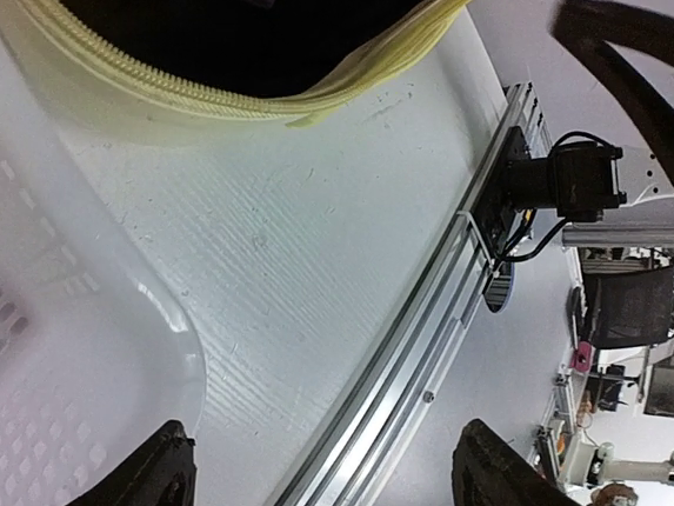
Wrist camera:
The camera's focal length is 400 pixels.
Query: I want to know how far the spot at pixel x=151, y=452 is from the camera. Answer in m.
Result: The camera is 0.074 m from the spot at pixel x=151, y=452.
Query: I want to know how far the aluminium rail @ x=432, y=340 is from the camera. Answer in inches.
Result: I'd estimate 14.4 in.
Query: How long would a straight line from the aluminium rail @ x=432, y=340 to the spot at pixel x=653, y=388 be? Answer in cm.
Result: Just about 321.4 cm.
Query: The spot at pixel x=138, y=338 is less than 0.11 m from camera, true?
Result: No
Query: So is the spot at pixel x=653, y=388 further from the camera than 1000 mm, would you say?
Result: Yes
